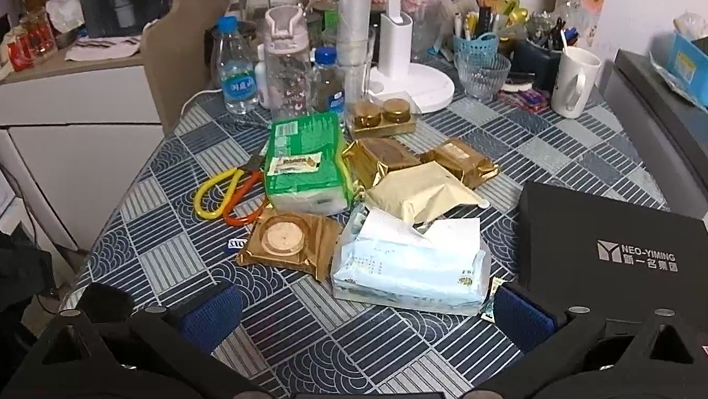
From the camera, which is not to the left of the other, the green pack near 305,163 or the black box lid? the black box lid
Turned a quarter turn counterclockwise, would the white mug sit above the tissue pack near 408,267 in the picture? yes
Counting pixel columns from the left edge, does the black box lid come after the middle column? yes
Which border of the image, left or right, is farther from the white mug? left
